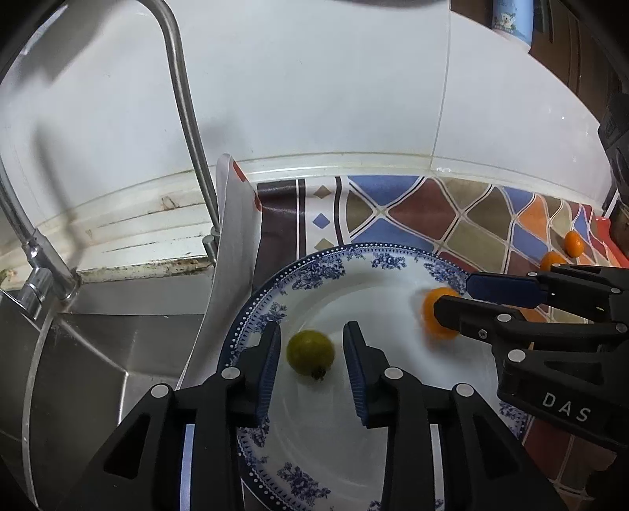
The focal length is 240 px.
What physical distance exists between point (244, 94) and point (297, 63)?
0.06m

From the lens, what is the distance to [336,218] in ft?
0.81

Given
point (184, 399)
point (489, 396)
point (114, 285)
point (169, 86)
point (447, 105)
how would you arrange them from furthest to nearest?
point (114, 285) > point (447, 105) > point (169, 86) > point (489, 396) > point (184, 399)

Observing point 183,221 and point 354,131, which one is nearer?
point 354,131

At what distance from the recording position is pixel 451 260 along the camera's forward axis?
0.681ft

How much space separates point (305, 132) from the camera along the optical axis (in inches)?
8.39

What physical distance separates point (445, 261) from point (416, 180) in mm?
96

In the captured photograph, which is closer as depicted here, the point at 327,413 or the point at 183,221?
the point at 327,413

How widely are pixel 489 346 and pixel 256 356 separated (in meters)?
0.17

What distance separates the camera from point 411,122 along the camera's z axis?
207 millimetres

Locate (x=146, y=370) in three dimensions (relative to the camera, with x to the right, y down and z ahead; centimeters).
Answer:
(-14.5, 9.1, 16.2)

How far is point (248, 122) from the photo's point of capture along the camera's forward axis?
0.20 metres

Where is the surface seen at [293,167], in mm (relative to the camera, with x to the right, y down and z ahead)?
(-19, -103, 235)

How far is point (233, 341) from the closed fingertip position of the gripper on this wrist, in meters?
0.06

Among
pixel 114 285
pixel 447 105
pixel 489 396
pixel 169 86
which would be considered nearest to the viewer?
pixel 489 396

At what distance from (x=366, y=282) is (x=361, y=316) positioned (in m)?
0.03

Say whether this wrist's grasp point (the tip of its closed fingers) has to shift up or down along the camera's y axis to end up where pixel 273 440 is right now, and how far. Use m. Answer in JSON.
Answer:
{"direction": "down", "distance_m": 0.062}

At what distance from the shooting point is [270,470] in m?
0.09

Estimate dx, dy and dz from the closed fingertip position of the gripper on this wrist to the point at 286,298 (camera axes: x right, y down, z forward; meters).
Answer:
(-0.018, -0.012, 0.043)

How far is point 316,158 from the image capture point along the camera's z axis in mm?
234

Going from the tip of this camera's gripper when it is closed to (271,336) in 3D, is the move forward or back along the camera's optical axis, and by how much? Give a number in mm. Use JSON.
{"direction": "back", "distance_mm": 25}

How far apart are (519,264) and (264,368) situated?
0.942ft

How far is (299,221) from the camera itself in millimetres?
243

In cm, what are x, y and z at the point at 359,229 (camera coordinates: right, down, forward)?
(4.7, -3.8, 23.9)

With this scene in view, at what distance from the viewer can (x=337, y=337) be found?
0.518ft

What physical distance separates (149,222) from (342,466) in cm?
31.0

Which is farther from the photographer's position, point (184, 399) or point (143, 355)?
point (143, 355)
